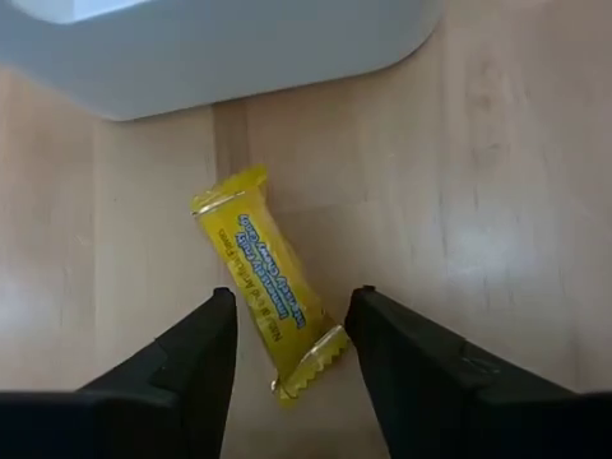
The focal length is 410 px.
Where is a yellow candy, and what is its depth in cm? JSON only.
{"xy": [305, 338], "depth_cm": 10.5}
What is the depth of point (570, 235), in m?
0.099
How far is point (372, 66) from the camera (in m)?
0.113
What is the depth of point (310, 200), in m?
0.117
